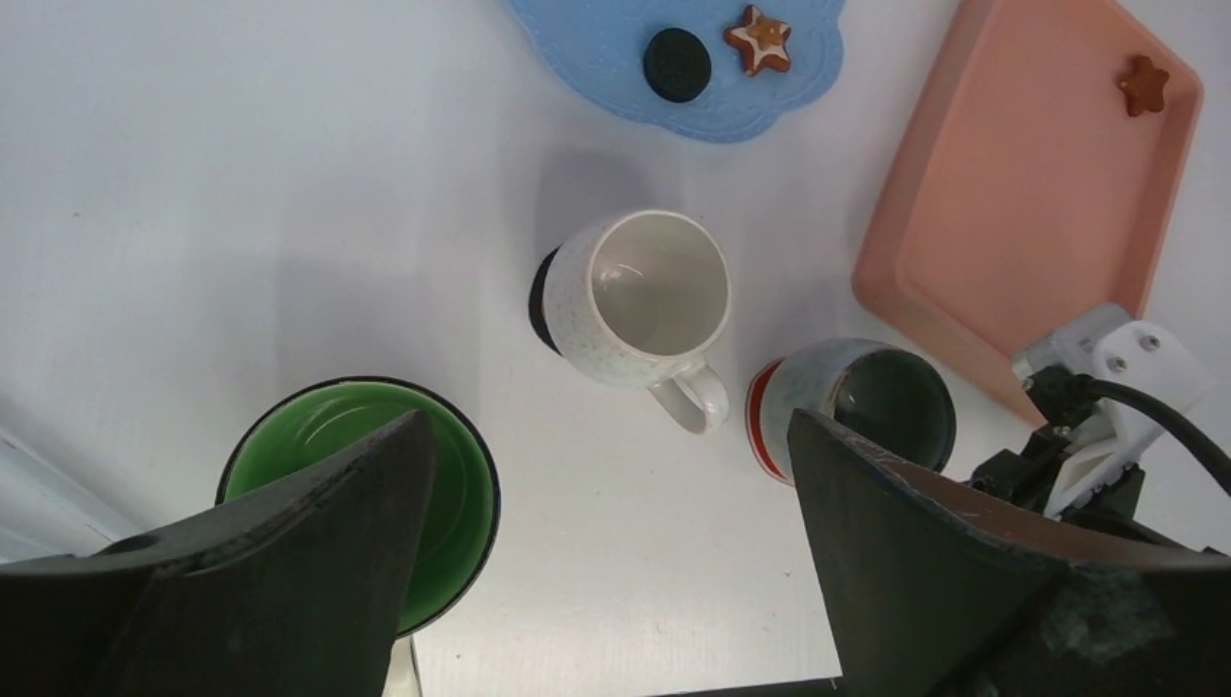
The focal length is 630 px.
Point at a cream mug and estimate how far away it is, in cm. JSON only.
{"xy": [639, 279], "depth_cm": 38.3}
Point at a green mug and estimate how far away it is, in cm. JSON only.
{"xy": [344, 407], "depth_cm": 26.3}
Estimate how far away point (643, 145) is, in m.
0.409
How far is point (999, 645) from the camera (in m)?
0.068
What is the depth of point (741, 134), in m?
0.410
